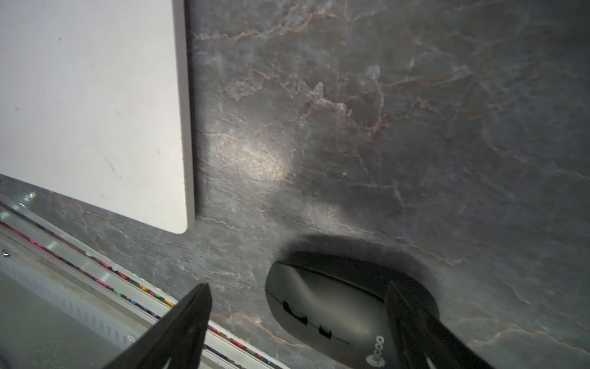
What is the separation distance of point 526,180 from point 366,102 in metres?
0.08

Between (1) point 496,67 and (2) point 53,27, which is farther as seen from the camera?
(2) point 53,27

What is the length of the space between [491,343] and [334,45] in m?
0.18

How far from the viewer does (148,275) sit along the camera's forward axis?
18.4 centimetres

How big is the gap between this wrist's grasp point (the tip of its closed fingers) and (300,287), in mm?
28

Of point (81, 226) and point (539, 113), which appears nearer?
point (539, 113)

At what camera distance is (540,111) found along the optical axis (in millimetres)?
82

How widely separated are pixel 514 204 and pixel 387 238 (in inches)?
2.25

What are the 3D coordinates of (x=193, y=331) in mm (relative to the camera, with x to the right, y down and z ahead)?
(-43, 58, 85)

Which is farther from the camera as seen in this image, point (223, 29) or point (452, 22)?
point (223, 29)

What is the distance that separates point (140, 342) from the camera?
64mm

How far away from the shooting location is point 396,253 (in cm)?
11.6

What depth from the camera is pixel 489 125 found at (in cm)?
8.7

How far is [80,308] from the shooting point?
23.4 centimetres

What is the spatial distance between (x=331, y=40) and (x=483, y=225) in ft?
0.36

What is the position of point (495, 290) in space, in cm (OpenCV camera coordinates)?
(10.5, 5.5, 11.0)

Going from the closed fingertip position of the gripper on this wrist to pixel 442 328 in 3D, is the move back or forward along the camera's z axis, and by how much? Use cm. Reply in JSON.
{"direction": "back", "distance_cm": 2.4}

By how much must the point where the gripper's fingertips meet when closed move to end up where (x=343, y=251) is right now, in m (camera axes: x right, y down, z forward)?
(0.028, -0.010, 0.029)

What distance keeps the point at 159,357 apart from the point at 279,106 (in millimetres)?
103

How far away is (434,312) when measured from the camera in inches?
4.56

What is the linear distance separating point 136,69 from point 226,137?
0.175ft

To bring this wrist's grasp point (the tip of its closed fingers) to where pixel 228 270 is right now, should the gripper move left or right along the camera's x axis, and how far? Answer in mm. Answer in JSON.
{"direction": "left", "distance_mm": 51}

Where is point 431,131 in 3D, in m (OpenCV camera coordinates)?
(0.061, -0.020, 0.093)

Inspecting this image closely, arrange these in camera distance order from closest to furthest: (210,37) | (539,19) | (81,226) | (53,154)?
(539,19) → (210,37) → (53,154) → (81,226)

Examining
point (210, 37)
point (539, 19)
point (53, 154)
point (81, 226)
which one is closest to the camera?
point (539, 19)

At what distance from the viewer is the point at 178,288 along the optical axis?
0.18 meters

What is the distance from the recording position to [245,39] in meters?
0.10
